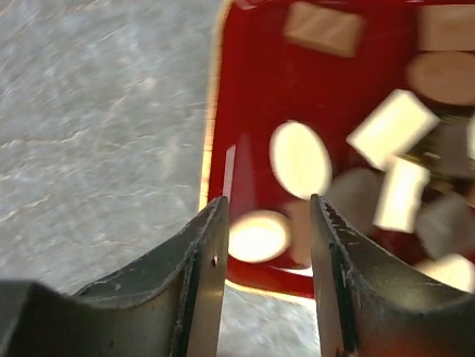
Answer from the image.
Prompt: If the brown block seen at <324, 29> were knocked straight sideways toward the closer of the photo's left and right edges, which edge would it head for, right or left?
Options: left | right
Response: right

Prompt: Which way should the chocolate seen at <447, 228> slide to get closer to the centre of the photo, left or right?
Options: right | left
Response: left

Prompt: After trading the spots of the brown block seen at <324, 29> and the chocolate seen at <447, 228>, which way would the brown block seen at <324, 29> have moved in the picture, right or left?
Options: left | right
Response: right

